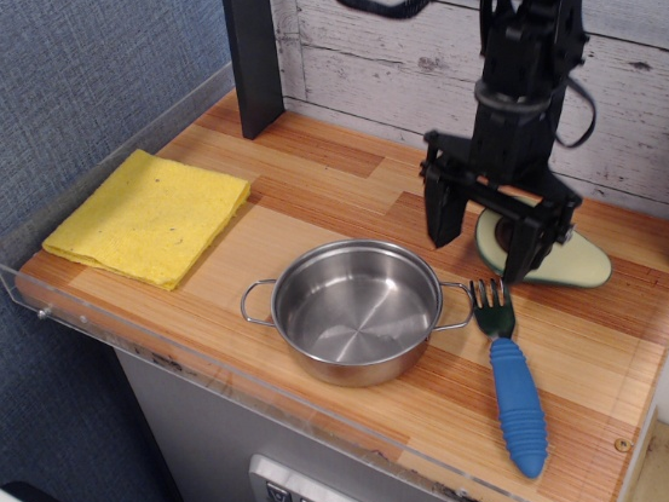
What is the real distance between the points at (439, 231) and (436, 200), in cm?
2.3
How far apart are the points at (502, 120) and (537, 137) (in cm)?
2.9
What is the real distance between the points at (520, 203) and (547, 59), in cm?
8.4
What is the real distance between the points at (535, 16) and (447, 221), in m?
0.132
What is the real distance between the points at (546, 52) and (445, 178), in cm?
9.8
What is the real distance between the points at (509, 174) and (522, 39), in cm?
7.4
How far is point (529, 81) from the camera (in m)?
0.366
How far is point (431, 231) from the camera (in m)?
0.457
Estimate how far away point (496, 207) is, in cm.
42.4
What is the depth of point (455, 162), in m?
0.437
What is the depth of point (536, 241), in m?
0.405
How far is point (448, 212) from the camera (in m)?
0.450
